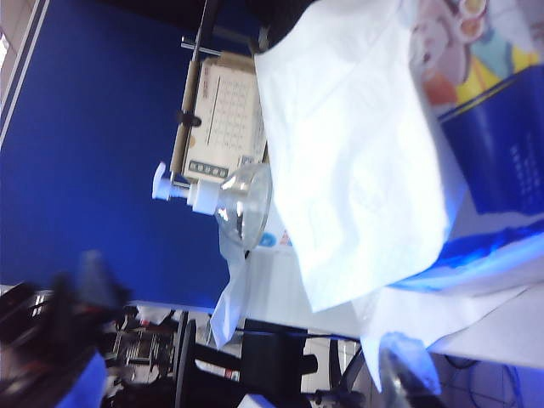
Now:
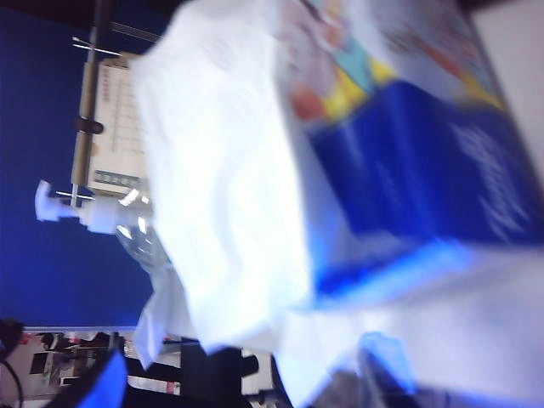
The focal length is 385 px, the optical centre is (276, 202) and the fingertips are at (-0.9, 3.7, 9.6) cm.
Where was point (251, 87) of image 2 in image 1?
[382, 77]
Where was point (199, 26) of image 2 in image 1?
[327, 24]
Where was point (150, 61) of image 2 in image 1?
[273, 55]
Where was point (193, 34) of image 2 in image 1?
[320, 31]
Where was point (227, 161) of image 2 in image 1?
[350, 144]
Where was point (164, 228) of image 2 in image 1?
[278, 200]
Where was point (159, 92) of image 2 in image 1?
[282, 83]
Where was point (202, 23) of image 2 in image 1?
[331, 21]
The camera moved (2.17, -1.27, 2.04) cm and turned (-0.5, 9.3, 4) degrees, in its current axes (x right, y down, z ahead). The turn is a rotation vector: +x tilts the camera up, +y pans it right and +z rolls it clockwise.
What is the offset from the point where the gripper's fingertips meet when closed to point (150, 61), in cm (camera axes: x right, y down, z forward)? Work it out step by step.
Match in image 1: (273, 55)
Lens distortion: small
Without the rotation = (273, 55) rotated by (0.5, -9.3, -4) degrees = (199, 51)
Disparity in x = 199 − 150 = 49 px
Pixels from centre = 199 − 276 = -77 px
Depth = (focal length × move right − pixels from centre × move ahead) / disparity = (385 × 2.17 − (-77) × 2.04) / 49 = (835.45 − (-157.08)) / 49 = 992.53 / 49 = 20.3 cm
Right of the camera = (x − centre x) × depth / focal length = (150 − 276) × 20.3 / 385 = -6.6 cm
Down from the camera = (y − centre y) × depth / focal length = (61 − 202) × 20.3 / 385 = -7.4 cm
Offset = (right, down, depth) − fingertips = (-6.6, -7.4, 20.3) − (-0.9, 3.7, 9.6) = (-5.7, -11.1, 10.7) cm
If I closed now, would that point be between the fingertips? no
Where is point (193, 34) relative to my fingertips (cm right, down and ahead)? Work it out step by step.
Match in image 1: (320, 31)
Lens distortion: small
Without the rotation = (320, 31) rotated by (0.5, -9.3, -4) degrees = (245, 27)
Disparity in x = 245 − 193 = 52 px
Pixels from centre = 245 − 276 = -31 px
Depth = (focal length × move right − pixels from centre × move ahead) / disparity = (385 × 2.17 − (-31) × 2.04) / 52 = (835.45 − (-63.24)) / 52 = 898.69 / 52 = 17.3 cm
Right of the camera = (x − centre x) × depth / focal length = (193 − 276) × 17.3 / 385 = -3.7 cm
Down from the camera = (y − centre y) × depth / focal length = (34 − 202) × 17.3 / 385 = -7.5 cm
Offset = (right, down, depth) − fingertips = (-3.7, -7.5, 17.3) − (-0.9, 3.7, 9.6) = (-2.8, -11.2, 7.7) cm
If I closed now, would that point be between the fingertips? no
